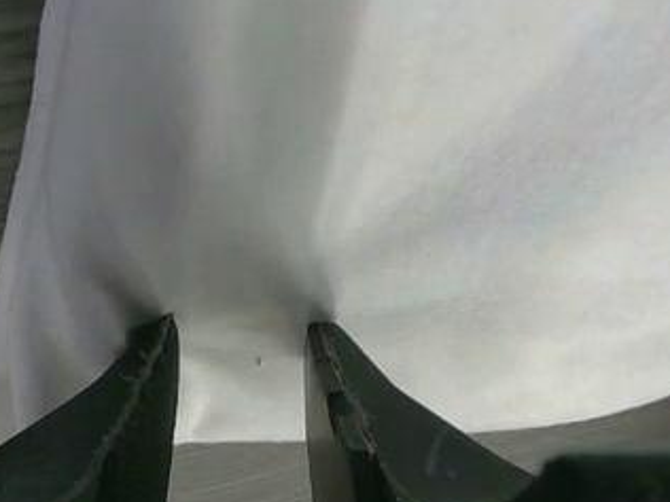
I'd like the distance from the camera to the surface at (x=223, y=306).
About 14.7 cm.
How far from the camera would you say the surface at (x=15, y=134) is?
About 11.7 cm.
Camera-to-surface at (x=393, y=174) range?
About 14.4 cm.
Could you estimate how far the surface at (x=586, y=138) is from the camera?
About 15.4 cm.
Compute the depth of the surface at (x=456, y=159) in camera coordinates.
About 14.6 cm.
The surface at (x=153, y=439): less than 6 cm from camera? Yes or no?
No.
distance from camera to the surface at (x=437, y=191)?
About 14.9 cm.
Between the surface at (x=393, y=174) and the surface at (x=456, y=159), how far is it?
About 1.2 cm.
